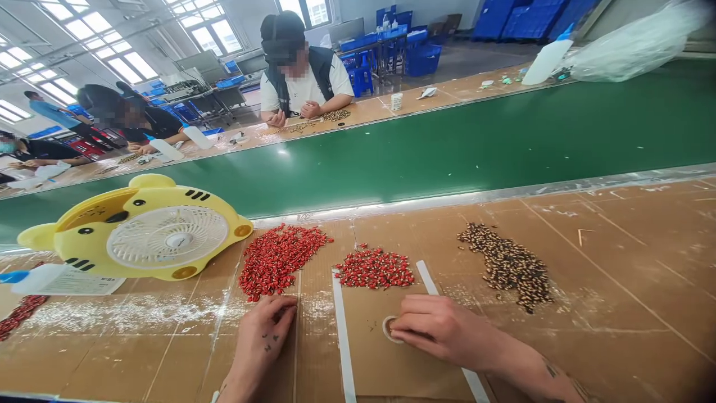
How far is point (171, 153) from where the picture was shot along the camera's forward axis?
2.715 feet

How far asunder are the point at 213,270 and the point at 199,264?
40 mm

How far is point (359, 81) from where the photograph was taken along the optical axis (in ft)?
9.60

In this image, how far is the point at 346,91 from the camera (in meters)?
1.04

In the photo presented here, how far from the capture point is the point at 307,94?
101.1 centimetres

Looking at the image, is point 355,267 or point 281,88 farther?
point 281,88

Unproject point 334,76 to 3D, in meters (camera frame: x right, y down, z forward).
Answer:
(-0.136, -0.903, 0.950)

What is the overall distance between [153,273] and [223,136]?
1.15 metres

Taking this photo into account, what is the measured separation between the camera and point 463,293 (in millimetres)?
340

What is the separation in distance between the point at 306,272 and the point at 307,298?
59mm

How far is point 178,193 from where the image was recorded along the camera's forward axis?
10.41 inches

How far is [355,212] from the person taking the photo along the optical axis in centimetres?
47.8

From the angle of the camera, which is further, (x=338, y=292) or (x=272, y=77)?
(x=272, y=77)

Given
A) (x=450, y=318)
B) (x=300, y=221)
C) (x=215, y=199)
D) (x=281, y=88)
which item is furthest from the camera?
(x=281, y=88)

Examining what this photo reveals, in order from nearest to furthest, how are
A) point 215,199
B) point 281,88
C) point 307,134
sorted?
1. point 215,199
2. point 307,134
3. point 281,88

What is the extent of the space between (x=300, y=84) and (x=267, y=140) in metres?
0.48

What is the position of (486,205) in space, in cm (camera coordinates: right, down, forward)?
(28.5, 1.1, 46.8)

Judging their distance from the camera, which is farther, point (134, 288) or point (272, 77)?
point (272, 77)

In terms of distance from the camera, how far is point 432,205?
1.581ft

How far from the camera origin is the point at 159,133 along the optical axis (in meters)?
1.08

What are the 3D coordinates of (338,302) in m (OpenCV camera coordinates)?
(-0.039, 0.249, 0.327)

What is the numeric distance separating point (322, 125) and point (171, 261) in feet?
3.04

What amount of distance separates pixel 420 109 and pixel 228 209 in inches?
38.35
